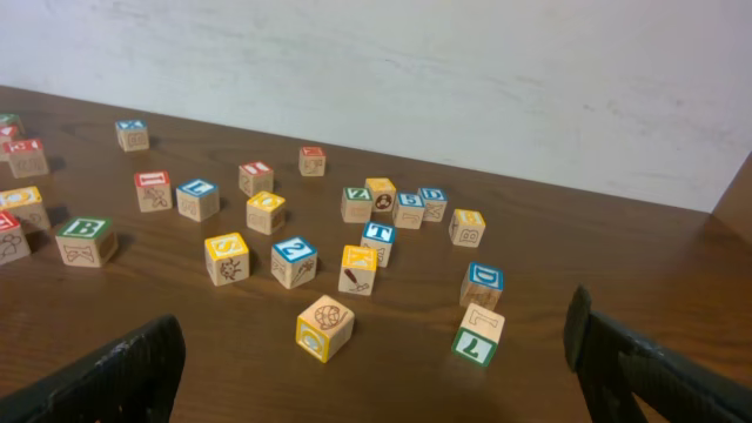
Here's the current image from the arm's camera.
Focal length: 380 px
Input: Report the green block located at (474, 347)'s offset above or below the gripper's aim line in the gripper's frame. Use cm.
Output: 14.7cm down
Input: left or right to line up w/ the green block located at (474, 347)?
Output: right
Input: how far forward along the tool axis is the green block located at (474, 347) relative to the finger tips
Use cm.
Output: ~15.2cm
